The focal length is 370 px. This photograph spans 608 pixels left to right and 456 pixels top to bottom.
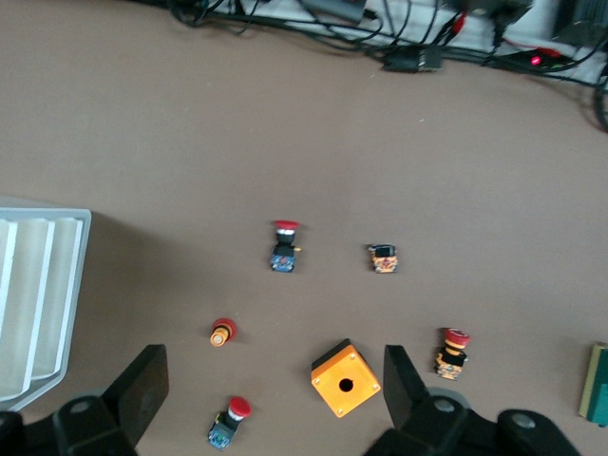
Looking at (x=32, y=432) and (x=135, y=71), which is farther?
(x=135, y=71)

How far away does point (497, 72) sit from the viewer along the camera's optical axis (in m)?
0.58

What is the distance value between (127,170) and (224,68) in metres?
0.22

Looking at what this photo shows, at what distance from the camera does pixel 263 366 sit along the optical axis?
1.984ft

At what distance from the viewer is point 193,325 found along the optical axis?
0.60 meters

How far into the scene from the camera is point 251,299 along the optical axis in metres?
0.60

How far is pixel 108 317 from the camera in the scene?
600 mm

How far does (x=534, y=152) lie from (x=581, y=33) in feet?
0.58

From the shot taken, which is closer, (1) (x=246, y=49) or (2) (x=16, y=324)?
(2) (x=16, y=324)

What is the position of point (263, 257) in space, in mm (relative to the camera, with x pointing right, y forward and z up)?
(-69, 595, -41)

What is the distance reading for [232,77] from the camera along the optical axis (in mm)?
579

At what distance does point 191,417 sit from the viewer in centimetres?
61.0

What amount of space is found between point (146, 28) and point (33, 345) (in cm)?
50.4

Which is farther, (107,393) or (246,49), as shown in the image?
(246,49)

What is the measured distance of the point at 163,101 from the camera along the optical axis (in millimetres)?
581

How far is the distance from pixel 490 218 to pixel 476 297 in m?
0.13

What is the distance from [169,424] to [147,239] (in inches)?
12.21

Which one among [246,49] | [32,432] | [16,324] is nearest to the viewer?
[32,432]

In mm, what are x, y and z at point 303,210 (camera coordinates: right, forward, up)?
(-5, 591, 35)

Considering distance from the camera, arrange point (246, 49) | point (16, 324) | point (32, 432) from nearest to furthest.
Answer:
point (32, 432) < point (16, 324) < point (246, 49)

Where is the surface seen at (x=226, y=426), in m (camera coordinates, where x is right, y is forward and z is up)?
(-0.129, 0.589, -0.312)

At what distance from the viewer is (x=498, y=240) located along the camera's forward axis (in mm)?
593

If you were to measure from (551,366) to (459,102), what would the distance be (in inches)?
18.09
